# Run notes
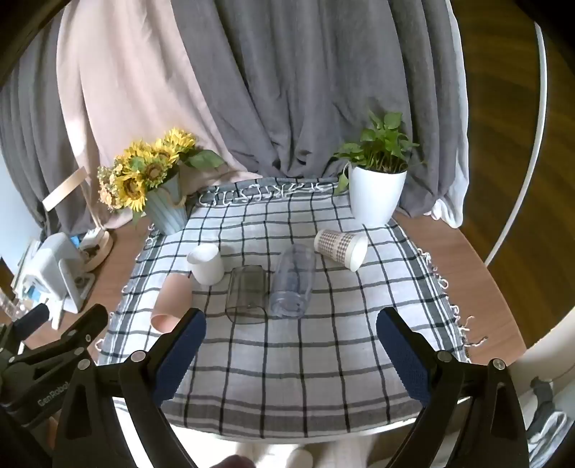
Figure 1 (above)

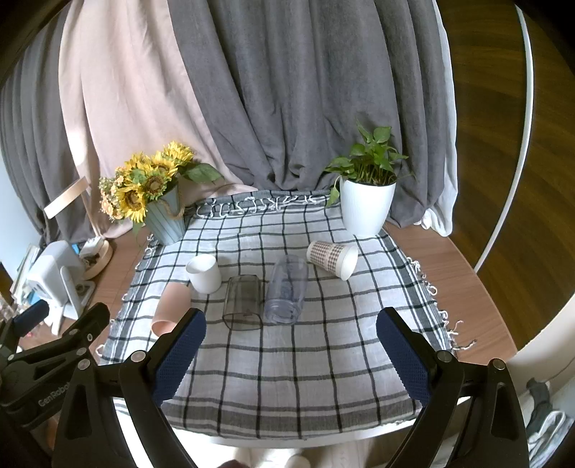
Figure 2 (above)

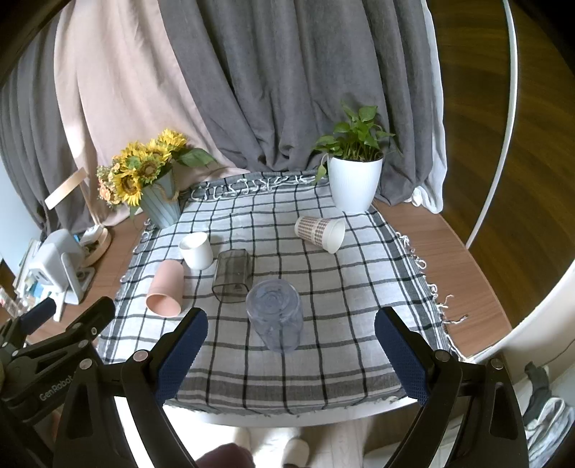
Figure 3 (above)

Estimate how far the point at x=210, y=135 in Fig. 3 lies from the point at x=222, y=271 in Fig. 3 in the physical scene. 48.9 cm
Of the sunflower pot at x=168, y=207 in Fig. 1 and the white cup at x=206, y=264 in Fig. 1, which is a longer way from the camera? the sunflower pot
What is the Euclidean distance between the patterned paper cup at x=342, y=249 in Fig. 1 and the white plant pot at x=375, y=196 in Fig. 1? 16.0 cm
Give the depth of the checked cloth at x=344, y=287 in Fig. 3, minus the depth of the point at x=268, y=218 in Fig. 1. -17.6 cm
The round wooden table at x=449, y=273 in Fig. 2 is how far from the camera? 43.8 cm
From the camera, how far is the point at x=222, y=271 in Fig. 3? 40.6 cm
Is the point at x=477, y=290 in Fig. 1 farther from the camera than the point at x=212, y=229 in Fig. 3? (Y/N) N
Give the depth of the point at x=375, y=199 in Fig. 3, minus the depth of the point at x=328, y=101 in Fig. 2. 10.2 cm
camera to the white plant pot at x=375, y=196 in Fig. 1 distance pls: 46.0 cm
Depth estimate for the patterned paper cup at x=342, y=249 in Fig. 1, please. 40.5 cm
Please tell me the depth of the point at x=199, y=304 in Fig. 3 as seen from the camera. 40.2 cm
